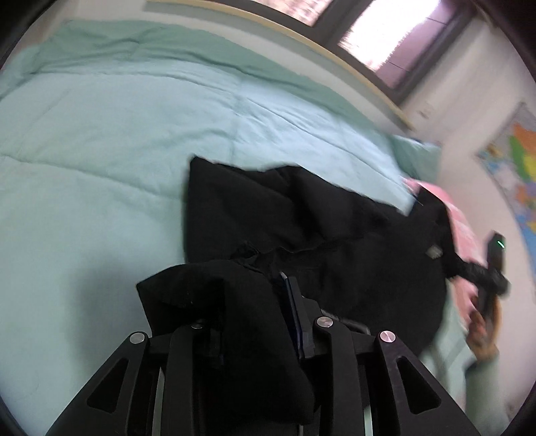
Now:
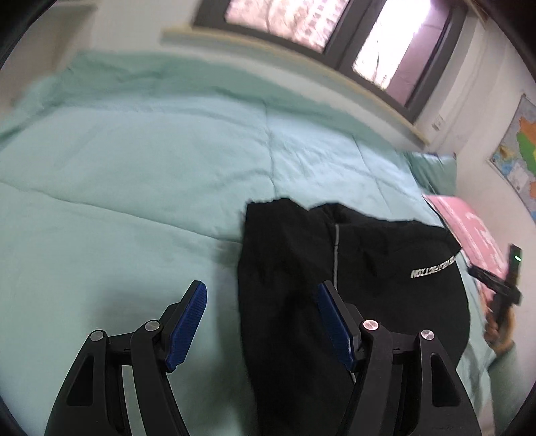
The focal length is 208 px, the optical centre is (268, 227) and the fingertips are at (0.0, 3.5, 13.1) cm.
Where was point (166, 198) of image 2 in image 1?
[114, 153]
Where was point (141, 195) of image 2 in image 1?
[91, 151]
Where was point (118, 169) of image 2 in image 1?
[75, 128]
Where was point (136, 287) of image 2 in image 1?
[72, 241]
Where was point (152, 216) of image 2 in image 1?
[95, 171]
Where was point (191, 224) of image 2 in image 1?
[133, 179]
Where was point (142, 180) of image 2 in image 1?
[94, 137]
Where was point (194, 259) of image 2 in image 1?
[131, 214]
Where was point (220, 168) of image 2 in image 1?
[175, 126]
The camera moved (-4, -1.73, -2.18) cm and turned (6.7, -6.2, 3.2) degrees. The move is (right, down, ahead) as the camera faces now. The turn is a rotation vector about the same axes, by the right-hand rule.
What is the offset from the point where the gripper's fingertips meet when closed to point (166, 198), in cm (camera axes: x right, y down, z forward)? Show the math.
In image 1: (114, 153)
Lens distortion: too large to triangulate
Depth ≈ 23.1 cm
Right of the camera ≈ -12.4 cm
Down from the camera ≈ -3.5 cm
From the fingertips = (right, down, depth) − fingertips = (-12.4, -3.5, 23.1) − (0.0, 3.5, 13.1) = (-12.4, -7.0, 10.0) cm
Between the fingers? no
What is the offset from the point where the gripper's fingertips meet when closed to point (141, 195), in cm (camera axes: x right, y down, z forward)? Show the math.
In image 1: (91, 151)
Lens distortion: too large to triangulate
Depth ≈ 21.7 cm
Right of the camera ≈ -15.4 cm
Down from the camera ≈ -3.9 cm
From the fingertips = (right, down, depth) − fingertips = (-15.4, -3.9, 21.7) − (0.0, 3.5, 13.1) = (-15.4, -7.4, 8.6) cm
Between the fingers? no
